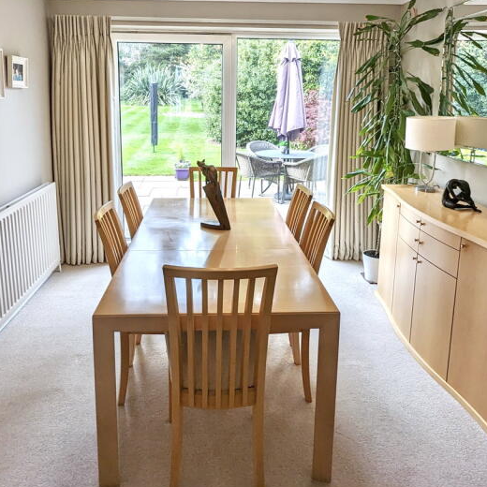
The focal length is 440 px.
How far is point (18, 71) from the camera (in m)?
3.123
